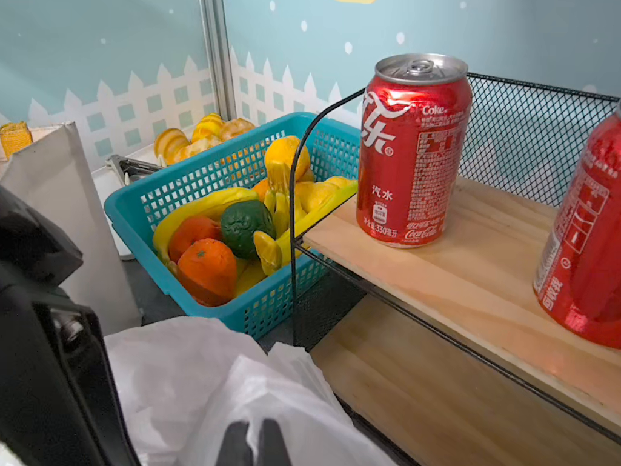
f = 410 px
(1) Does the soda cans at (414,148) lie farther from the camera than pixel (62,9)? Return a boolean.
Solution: False
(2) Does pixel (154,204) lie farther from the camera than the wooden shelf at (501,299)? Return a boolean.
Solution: True
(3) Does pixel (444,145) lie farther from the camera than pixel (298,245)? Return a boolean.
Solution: False
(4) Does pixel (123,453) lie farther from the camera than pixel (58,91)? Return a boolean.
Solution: False
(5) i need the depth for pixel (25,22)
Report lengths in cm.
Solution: ~58.3 cm
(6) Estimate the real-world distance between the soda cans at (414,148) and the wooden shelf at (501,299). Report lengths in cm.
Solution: ~10.5 cm
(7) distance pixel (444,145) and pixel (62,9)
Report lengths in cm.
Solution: ~67.0 cm
